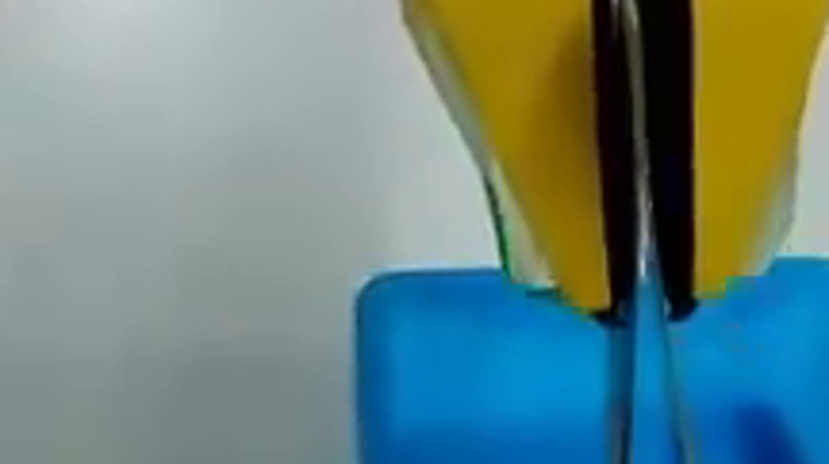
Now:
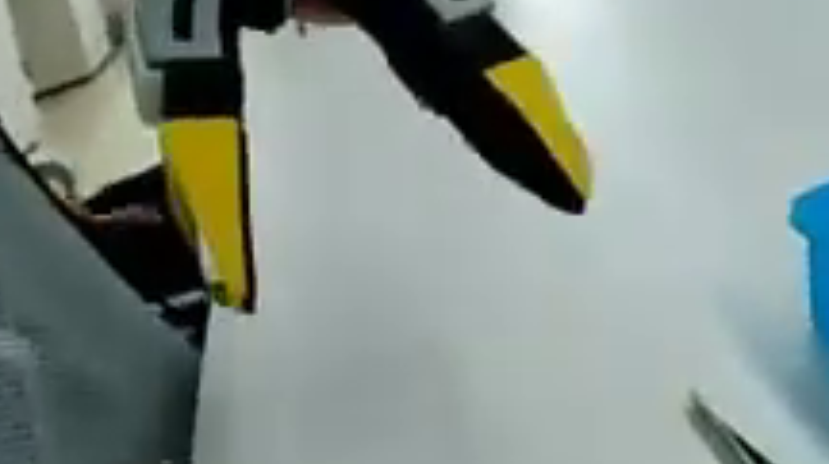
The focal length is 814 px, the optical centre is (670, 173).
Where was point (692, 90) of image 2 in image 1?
hidden
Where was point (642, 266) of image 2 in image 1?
[273, 262]
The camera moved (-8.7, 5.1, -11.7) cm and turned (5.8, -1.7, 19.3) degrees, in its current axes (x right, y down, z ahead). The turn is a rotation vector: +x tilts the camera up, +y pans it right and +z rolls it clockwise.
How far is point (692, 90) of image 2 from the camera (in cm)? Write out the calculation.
Same point in image 1: hidden, so can't triangulate
Depth by eye ≈ 51.5 cm
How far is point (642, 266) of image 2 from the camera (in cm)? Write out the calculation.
Same point in image 1: (273, 262)
Lens distortion: too large to triangulate
Depth by eye ≈ 35.1 cm
